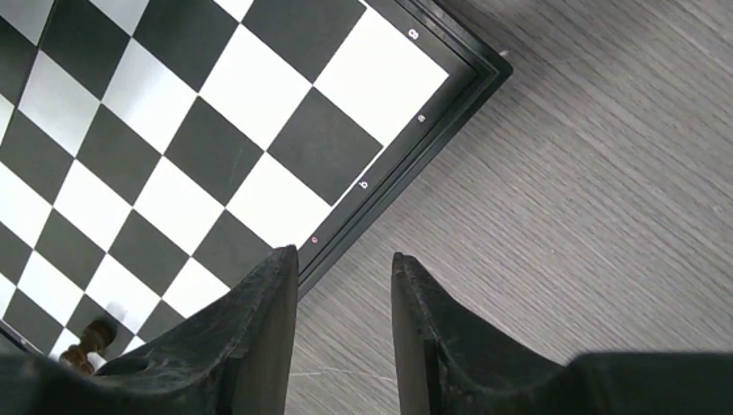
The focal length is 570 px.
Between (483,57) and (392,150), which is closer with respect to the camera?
(483,57)

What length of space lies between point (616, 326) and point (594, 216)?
5.1 centimetres

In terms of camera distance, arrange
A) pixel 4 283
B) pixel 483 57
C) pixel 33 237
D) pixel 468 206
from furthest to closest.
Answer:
pixel 4 283 → pixel 33 237 → pixel 468 206 → pixel 483 57

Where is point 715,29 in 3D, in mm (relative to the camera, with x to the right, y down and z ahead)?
(113, -57, 184)

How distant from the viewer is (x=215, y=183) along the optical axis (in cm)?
24.3

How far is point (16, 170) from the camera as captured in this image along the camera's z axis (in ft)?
0.903

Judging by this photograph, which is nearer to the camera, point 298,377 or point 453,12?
point 453,12

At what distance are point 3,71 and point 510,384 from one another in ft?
0.892

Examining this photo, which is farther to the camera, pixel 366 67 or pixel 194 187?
pixel 194 187

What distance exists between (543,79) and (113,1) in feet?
0.555

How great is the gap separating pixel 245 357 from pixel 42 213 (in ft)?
0.821

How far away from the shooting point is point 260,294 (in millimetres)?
109

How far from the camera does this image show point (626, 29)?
192 mm

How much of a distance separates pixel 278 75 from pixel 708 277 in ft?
0.593

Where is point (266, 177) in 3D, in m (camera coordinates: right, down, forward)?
(-0.041, -0.012, 0.234)

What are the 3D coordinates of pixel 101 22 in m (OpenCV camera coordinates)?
(-0.108, -0.075, 0.226)

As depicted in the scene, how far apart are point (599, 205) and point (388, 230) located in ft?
0.284

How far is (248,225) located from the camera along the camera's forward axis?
0.811 feet

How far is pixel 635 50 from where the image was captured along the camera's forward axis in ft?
0.635

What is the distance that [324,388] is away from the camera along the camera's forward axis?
30.2cm

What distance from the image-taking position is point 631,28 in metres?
0.191

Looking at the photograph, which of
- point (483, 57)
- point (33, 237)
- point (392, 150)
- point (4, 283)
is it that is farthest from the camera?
point (4, 283)

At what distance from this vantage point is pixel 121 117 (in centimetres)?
24.3
